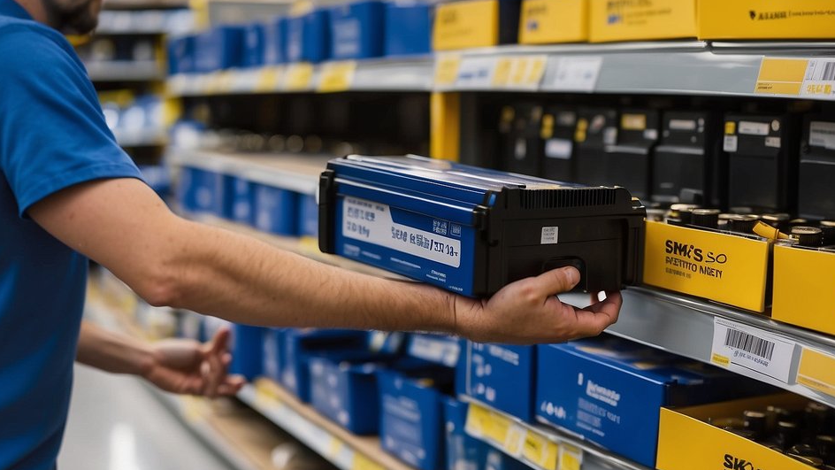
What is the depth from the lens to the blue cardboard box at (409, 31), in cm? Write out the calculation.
Edge pixels: (408, 1), (408, 55)
Real size parallel to the image plane ≈ 15.1 cm
Size in pixels = 55 - 1 = 54 px
Focal length ≈ 1010 px
Distance from the camera = focal length · real size / size in pixels = 1010 · 15.1 / 54 = 282.4 cm
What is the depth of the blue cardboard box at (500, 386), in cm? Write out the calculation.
Edge pixels: (521, 346), (521, 420)
Real size parallel to the image plane ≈ 15.3 cm
Size in pixels = 420 - 346 = 74 px
Distance from the camera = focal length · real size / size in pixels = 1010 · 15.3 / 74 = 208.8 cm
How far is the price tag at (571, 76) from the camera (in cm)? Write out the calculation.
Edge pixels: (545, 71), (599, 73)
Real size parallel to the image plane ≈ 10.1 cm
Size in pixels = √((599 - 545)² + (73 - 71)²) = 54 px
Distance from the camera = focal length · real size / size in pixels = 1010 · 10.1 / 54 = 188.9 cm
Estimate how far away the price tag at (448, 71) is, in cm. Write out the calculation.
Edge pixels: (446, 52), (446, 90)
Real size parallel to the image plane ≈ 8.6 cm
Size in pixels = 90 - 52 = 38 px
Distance from the camera = focal length · real size / size in pixels = 1010 · 8.6 / 38 = 228.6 cm
